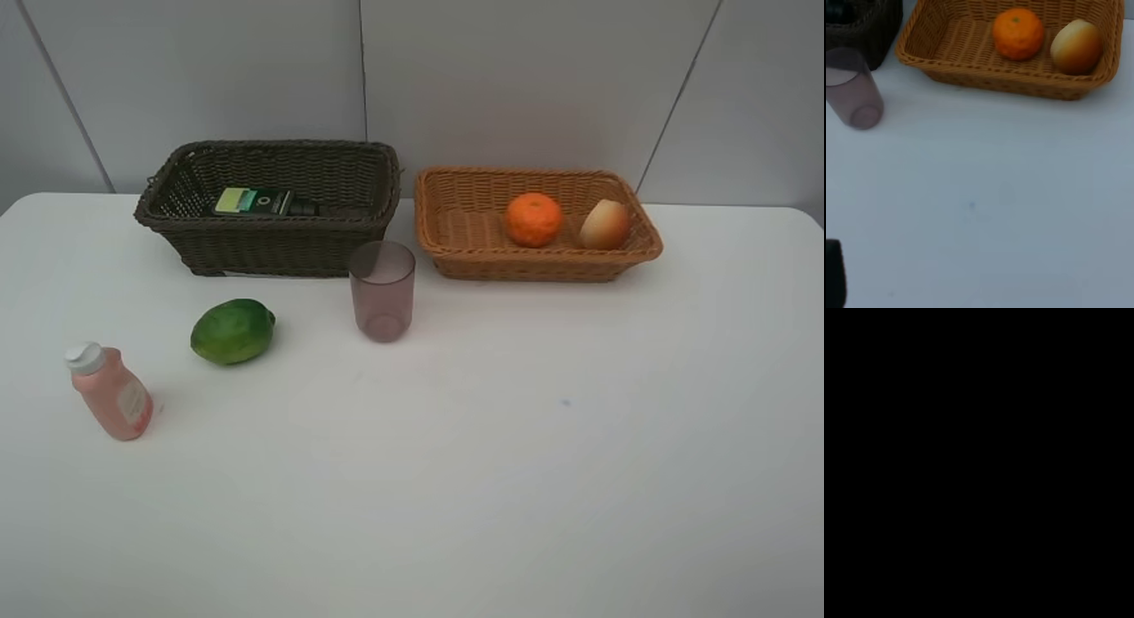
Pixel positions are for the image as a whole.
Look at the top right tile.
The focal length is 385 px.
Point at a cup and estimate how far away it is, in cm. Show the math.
Location: (846, 89)
Opposite edges: (829, 103), (870, 74)
Size in pixels = √((870 − 829)² + (103 − 74)²) = 50 px
Physical size ≈ 6.5 cm
Depth = focal length × physical size / size in pixels = 385 × 6.5 / 50 = 50.0 cm
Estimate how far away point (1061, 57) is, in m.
0.51
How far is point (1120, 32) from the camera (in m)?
0.53
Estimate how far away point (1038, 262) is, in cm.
42.5
